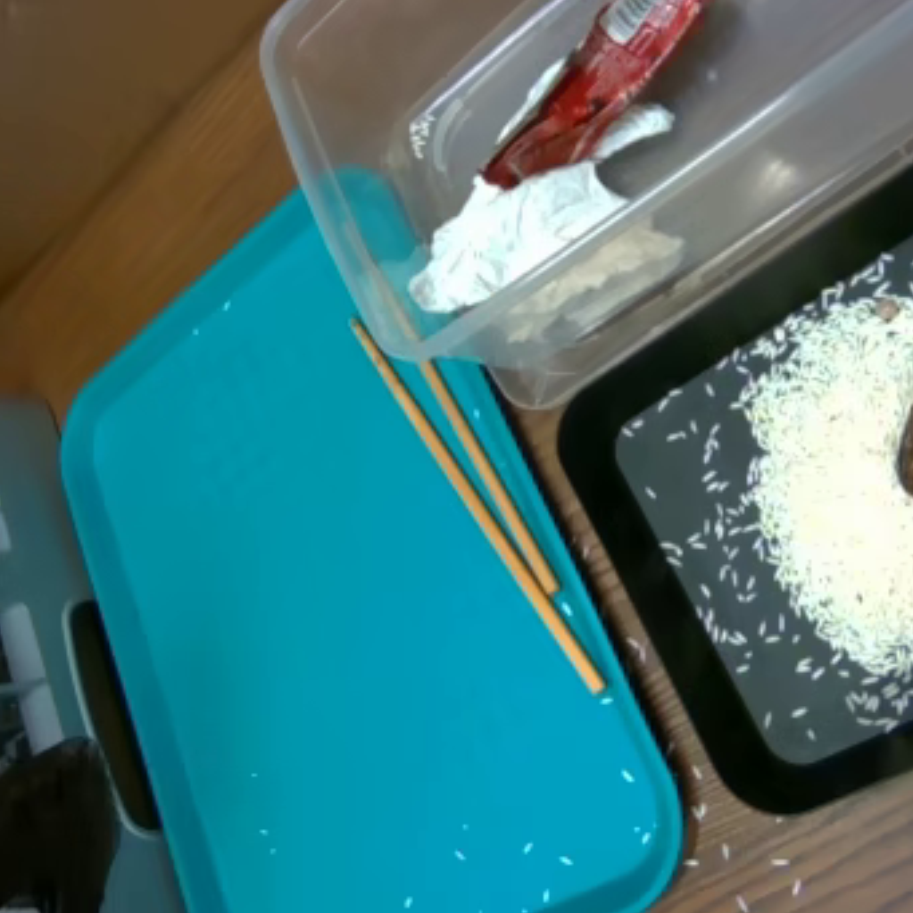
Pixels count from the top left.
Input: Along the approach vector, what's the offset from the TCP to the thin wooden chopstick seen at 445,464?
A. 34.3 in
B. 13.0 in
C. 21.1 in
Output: B
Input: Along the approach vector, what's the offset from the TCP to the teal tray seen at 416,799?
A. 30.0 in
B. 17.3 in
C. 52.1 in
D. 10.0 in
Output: D
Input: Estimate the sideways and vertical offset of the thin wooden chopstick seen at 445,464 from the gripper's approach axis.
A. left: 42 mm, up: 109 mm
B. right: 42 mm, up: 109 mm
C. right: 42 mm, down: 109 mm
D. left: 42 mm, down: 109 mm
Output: D
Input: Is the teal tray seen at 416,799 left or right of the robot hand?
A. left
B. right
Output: A
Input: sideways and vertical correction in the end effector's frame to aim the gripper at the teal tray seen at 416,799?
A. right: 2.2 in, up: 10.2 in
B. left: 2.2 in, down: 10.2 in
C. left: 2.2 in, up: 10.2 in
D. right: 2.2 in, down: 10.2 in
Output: B
